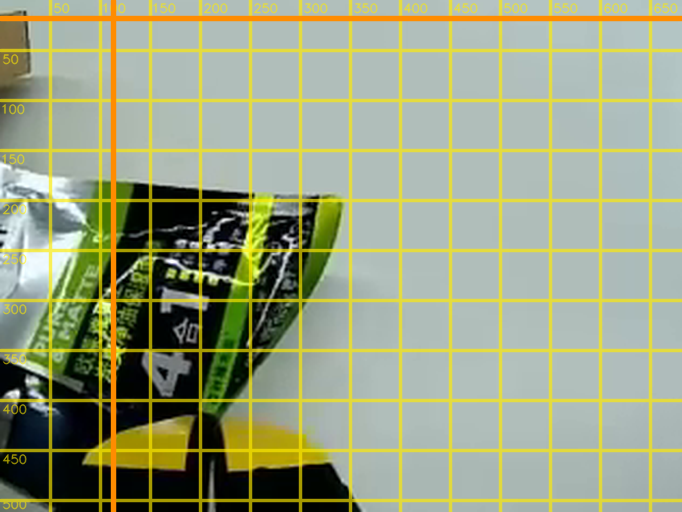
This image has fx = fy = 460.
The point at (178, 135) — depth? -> Approx. 20 cm.
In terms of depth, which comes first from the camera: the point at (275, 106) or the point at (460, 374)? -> The point at (460, 374).
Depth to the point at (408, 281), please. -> Approx. 17 cm.
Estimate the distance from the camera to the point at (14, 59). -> Approx. 19 cm.
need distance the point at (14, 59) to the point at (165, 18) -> Approx. 10 cm.
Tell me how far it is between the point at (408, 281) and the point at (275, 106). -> Approx. 11 cm.
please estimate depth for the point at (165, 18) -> Approx. 25 cm.
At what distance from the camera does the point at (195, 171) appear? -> Approx. 19 cm.
